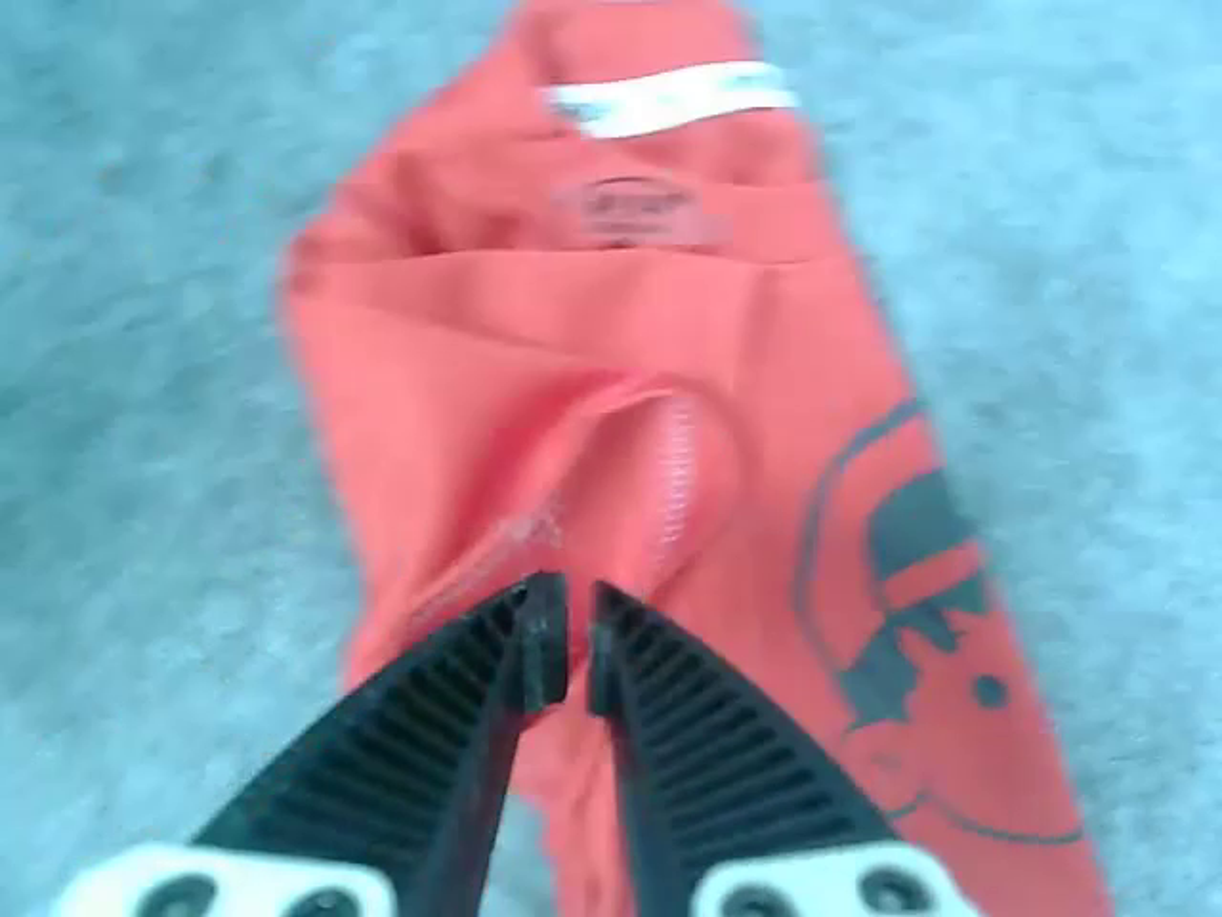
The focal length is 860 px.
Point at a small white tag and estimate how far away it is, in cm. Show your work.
Position in the image: (638, 106)
Opposite edges: (669, 71), (677, 124)
Size in pixels = sqrt((677 - 669)^2 + (124 - 71)^2) = 54 px
True size ≈ 1.0 cm
Distance from the camera = focal length * true size / size in pixels = 860 * 1.0 / 54 = 15.9 cm
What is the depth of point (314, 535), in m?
0.199
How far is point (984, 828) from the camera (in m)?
0.236
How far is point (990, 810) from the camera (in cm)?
23.6
